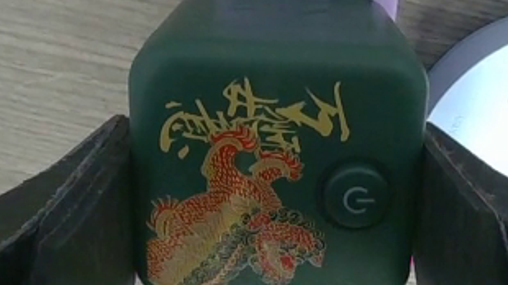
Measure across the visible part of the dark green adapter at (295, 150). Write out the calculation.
Actual size ≈ 5.4 cm
Opposite edges: (132, 145), (420, 155)
Size in pixels = √((420 − 132)² + (155 − 145)²) = 288 px
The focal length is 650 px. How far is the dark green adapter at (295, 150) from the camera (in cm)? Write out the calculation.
Depth = focal length × actual size / size in pixels = 650 × 5.4 / 288 = 12.2 cm
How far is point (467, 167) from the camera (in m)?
0.112
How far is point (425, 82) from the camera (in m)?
0.119
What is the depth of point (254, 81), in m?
0.115
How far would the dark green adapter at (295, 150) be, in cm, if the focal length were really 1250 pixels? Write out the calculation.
Depth = focal length × actual size / size in pixels = 1250 × 5.4 / 288 = 23.4 cm
